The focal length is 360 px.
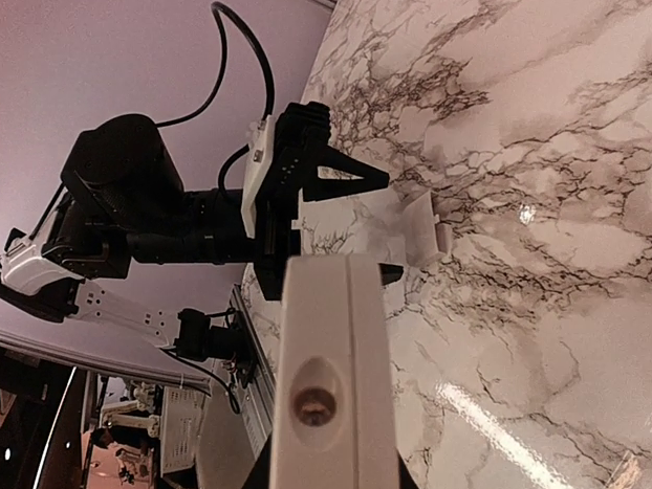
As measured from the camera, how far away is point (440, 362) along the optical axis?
23.3 cm

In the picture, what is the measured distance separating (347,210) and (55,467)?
519.9cm

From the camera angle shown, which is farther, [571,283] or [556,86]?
[556,86]

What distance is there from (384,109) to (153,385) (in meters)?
1.356

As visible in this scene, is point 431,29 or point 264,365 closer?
point 431,29

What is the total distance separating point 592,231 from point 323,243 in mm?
332

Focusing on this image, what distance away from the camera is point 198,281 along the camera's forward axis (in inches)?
31.67

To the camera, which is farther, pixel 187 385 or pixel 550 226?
pixel 187 385

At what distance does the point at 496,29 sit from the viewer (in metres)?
0.243

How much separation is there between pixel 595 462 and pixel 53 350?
102.6 cm

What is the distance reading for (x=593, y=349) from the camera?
139 mm

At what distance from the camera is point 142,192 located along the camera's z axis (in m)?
0.193

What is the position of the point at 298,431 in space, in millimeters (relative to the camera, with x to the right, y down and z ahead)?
(-3, 23, 40)

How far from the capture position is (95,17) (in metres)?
0.573

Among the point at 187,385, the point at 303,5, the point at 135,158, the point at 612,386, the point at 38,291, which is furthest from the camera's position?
the point at 187,385

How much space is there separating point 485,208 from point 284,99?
658 mm

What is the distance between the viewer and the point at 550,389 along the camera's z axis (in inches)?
6.08

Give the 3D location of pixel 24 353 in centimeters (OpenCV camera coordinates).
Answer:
(-76.8, 28.1, 66.8)

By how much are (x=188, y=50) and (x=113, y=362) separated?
0.776 metres

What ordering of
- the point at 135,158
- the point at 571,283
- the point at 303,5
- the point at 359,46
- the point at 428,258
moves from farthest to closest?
the point at 303,5 → the point at 359,46 → the point at 428,258 → the point at 135,158 → the point at 571,283

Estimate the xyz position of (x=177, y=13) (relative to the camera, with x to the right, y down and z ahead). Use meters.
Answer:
(-0.327, -0.515, 0.641)

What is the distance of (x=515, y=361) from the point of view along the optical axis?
180 mm

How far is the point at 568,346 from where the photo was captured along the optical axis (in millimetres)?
153
